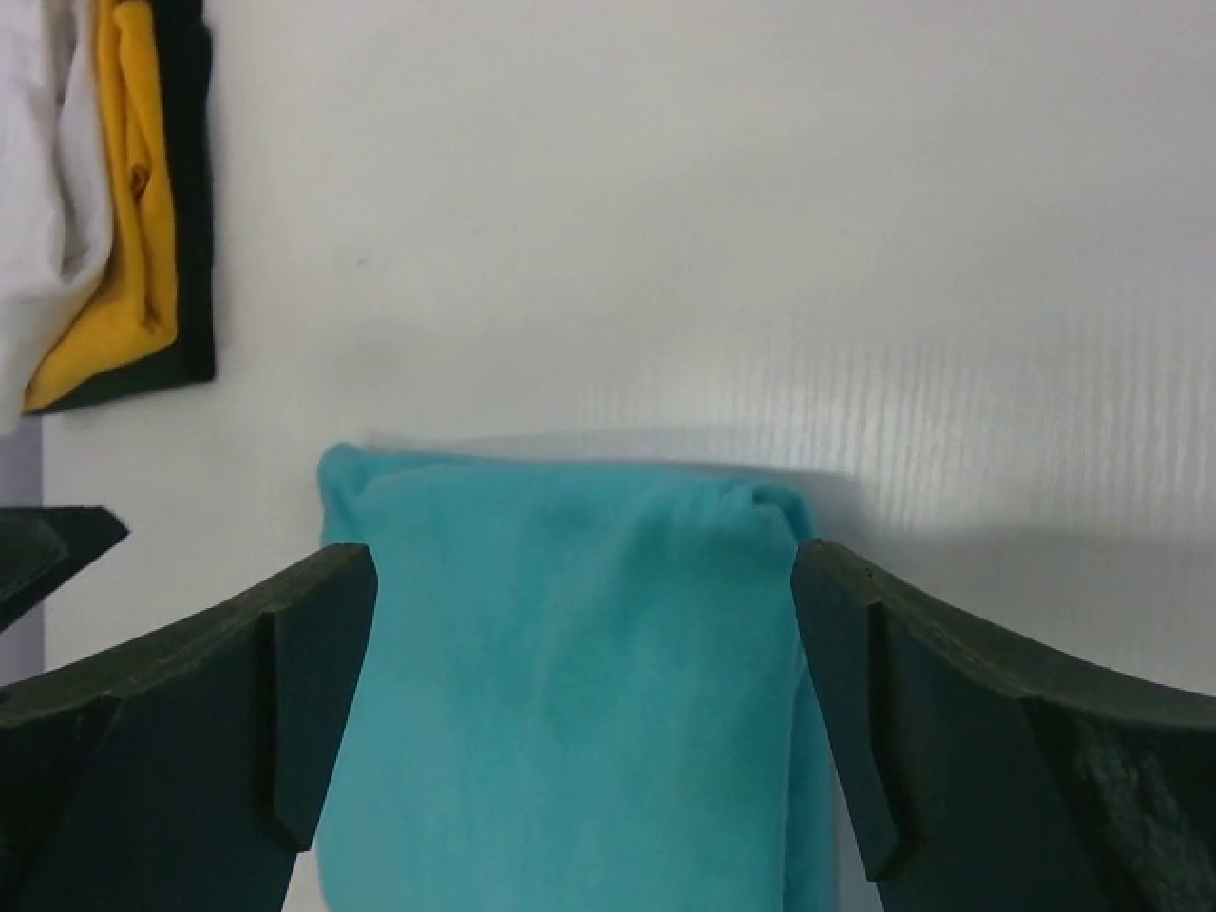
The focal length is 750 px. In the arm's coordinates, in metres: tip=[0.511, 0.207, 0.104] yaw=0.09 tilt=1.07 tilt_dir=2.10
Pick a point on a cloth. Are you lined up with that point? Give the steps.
Cloth: pixel (584, 730)
Spot straight below the gripper: (724, 541)
Gap right in the image ~ -0.049 m
Gap up in the image ~ -0.058 m
Image right, in the arm's axes = (cos(yaw), sin(yaw)) = (cos(0.09), sin(0.09)) = (0.996, 0.090)
Image up, in the arm's axes = (-sin(yaw), cos(yaw)) = (-0.090, 0.996)
Move = gap right * image right + gap up * image up = -0.049 * (0.996, 0.090) + (-0.058) * (-0.090, 0.996) = (-0.044, -0.062) m
New position = tip + move = (0.511, 0.207) + (-0.044, -0.062) = (0.467, 0.145) m
Length of the move = sqrt((-0.044)**2 + (-0.062)**2) = 0.076 m
Lined up (within 0.02 m)? 0.076 >= 0.02, so no
